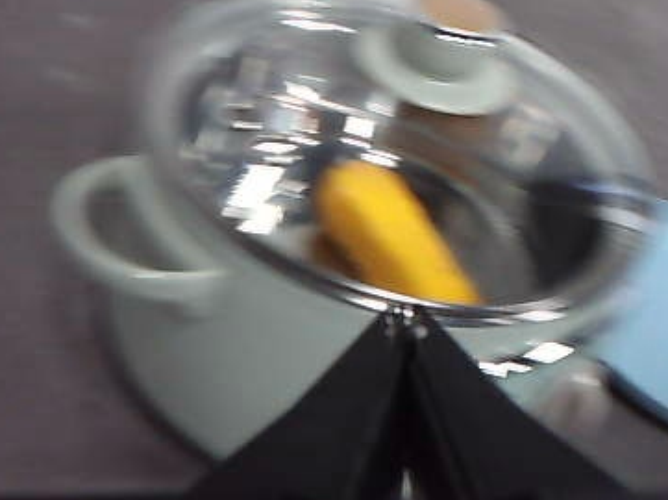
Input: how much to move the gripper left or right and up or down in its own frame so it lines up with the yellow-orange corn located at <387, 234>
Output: 0.3 inches to the left and 4.0 inches down
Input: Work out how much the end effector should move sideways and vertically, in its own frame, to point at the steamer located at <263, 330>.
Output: 2.0 inches to the left and 3.6 inches down
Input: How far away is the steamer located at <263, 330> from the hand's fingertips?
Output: roughly 7.2 inches
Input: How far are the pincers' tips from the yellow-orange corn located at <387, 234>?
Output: roughly 10.6 inches
